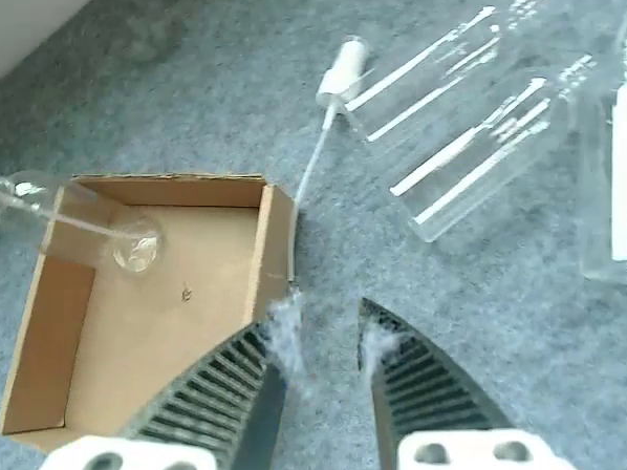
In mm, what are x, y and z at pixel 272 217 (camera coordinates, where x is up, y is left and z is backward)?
(9, 21, -240)

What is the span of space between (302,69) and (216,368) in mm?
236

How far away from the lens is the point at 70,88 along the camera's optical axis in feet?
1.23

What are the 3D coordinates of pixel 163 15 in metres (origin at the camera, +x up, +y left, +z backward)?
(0.163, 0.112, -0.356)

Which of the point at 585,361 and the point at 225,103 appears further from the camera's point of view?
the point at 225,103

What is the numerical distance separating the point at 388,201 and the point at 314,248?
4.9 centimetres

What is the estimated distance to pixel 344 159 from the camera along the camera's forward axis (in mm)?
275

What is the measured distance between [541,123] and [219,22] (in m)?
0.22

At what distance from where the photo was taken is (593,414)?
0.20m

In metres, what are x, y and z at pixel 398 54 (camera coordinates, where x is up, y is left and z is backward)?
(0.105, -0.050, -0.277)

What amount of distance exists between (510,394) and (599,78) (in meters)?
0.16

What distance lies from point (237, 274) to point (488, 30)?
0.642 ft

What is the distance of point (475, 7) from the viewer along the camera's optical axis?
26.6 centimetres

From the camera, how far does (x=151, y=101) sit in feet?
1.12

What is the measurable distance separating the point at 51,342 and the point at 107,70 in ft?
0.67

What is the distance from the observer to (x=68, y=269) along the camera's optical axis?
0.30 m

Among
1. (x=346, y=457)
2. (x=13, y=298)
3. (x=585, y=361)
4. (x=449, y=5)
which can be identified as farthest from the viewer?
(x=13, y=298)

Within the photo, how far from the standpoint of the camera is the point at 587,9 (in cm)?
24.3

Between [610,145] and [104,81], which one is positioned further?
[104,81]

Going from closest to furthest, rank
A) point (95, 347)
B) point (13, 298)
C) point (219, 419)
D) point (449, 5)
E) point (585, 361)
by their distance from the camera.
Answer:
point (219, 419), point (585, 361), point (449, 5), point (95, 347), point (13, 298)

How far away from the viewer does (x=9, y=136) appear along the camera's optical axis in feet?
1.28

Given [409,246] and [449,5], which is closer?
[409,246]

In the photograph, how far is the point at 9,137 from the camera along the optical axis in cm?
38.9
